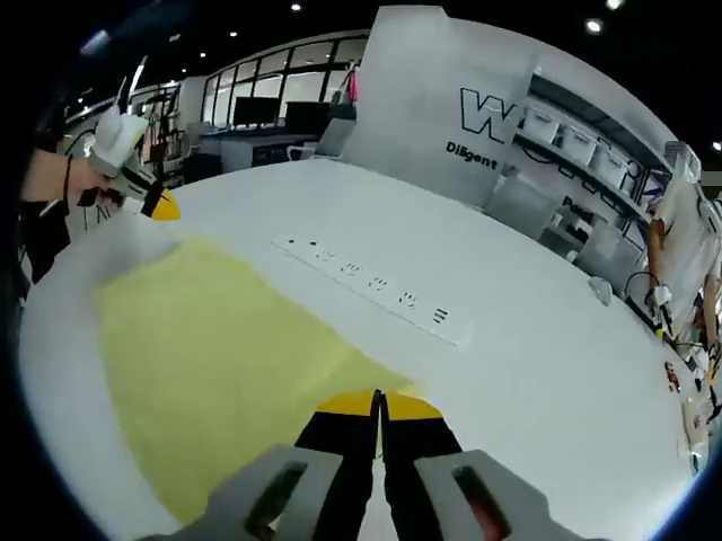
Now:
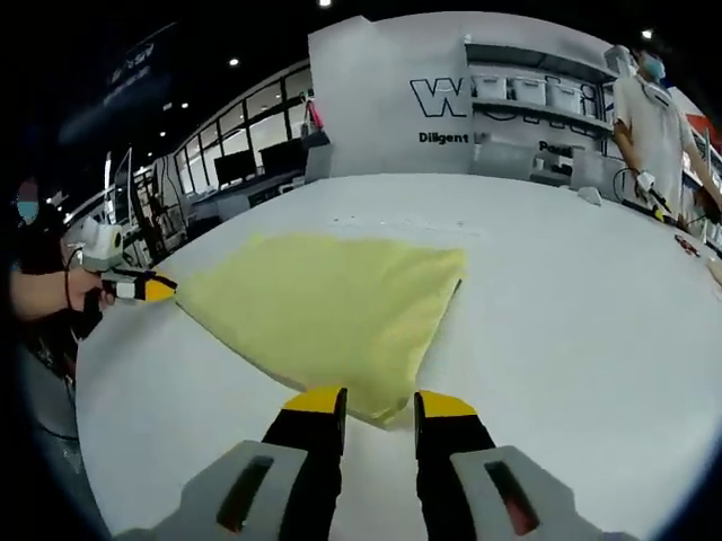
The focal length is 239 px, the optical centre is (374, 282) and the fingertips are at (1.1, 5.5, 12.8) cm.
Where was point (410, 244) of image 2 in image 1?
[358, 345]
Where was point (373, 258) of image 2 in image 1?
[311, 350]
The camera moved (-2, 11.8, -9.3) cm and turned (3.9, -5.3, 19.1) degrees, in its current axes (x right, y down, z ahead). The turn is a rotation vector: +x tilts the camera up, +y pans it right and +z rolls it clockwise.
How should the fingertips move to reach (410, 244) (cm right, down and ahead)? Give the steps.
In image 1: (358, 345)
Lens distortion: small
Corrected for the turn = (358, 345) rotated by (-3.9, 5.3, -19.1) degrees = (404, 361)
Shift in y = 361 - 244 = 117 px
Pixels from centre = 361 - 282 = 79 px
Depth = (focal length * move down - pixels from centre * move ahead) / shift = (239 * 11.8 - 79 * (-9.3)) / 117 = (2820.2 - (-734.7)) / 117 = 3554.9 / 117 = 30.4 cm
Right of the camera ~ 4.5 cm
Down from the camera ~ -5.0 cm
Offset = (right, down, depth) - fingertips = (4.5, -5.0, 30.4) - (1.1, 5.5, 12.8) = (3.4, -10.5, 17.6) cm
Between the fingers? no
